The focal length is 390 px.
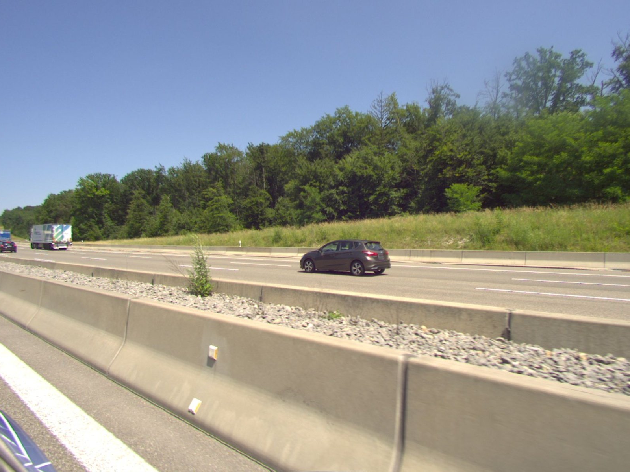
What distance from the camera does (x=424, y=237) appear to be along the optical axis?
30537 mm

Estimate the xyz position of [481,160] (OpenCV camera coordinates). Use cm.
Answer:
(1890, -834, 4407)

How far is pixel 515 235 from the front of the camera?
25.3m

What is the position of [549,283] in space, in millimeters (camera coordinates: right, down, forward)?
(7709, 1523, 12733)

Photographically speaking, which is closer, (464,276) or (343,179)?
(464,276)

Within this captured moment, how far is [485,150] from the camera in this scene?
1675 inches

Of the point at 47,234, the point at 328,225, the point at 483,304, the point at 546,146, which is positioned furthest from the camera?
the point at 47,234

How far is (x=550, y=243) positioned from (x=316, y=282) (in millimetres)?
17143

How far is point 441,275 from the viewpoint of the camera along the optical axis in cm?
1628

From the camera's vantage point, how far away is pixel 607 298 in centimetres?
939

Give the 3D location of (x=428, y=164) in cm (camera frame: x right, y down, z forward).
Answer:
(1384, -846, 4720)

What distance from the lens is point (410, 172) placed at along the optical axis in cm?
5087

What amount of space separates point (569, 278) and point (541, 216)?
18408 millimetres

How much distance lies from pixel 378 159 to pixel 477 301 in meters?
43.7

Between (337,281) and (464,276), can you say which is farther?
(464,276)

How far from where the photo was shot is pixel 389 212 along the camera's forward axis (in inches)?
1922

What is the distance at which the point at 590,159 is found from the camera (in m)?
30.1

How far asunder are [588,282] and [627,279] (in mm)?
2086

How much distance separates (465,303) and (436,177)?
40.5 m

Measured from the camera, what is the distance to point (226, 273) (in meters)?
18.7

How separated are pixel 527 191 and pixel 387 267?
26.1m

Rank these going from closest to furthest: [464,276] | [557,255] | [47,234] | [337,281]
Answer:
[337,281] < [464,276] < [557,255] < [47,234]

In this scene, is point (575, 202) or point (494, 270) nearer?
point (494, 270)
